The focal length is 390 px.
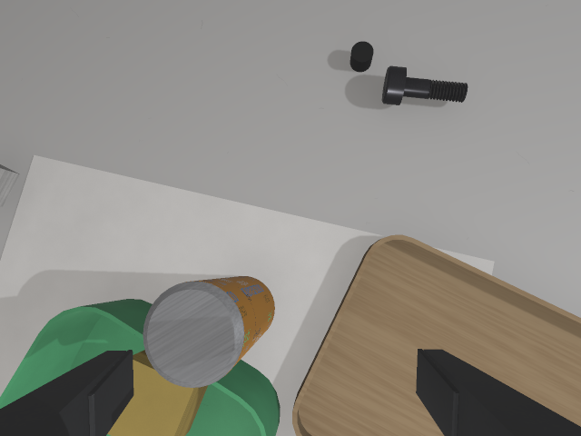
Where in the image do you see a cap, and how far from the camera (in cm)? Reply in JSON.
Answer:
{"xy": [361, 56], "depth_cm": 33.0}

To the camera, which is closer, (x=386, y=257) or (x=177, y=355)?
(x=177, y=355)

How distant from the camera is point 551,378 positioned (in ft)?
0.98

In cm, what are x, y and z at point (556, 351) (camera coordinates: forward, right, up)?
(30.1, 20.5, -10.3)

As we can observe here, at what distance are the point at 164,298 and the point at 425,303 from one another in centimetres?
20.9

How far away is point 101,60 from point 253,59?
0.15 meters

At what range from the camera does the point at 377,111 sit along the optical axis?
0.34 metres

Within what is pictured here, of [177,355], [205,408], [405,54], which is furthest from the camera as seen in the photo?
[405,54]

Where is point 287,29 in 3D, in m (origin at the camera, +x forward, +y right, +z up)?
(0.358, -0.003, 0.173)

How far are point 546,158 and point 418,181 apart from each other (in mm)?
107

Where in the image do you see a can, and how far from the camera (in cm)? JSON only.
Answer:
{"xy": [205, 328], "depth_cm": 19.5}

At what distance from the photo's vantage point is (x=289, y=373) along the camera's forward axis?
1.044 feet

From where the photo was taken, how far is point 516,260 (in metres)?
0.32

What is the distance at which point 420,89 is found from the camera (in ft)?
1.04

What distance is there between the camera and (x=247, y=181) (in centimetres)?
34.3

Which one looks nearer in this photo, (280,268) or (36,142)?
(280,268)

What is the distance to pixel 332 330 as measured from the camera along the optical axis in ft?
0.98

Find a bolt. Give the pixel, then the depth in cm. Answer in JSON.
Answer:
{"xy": [418, 88], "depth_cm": 31.8}

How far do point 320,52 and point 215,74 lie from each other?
9.8 centimetres

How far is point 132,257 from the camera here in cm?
34.2

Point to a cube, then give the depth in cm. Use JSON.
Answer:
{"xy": [157, 404], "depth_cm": 27.0}

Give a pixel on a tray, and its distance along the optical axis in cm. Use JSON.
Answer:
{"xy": [431, 314], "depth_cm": 31.2}
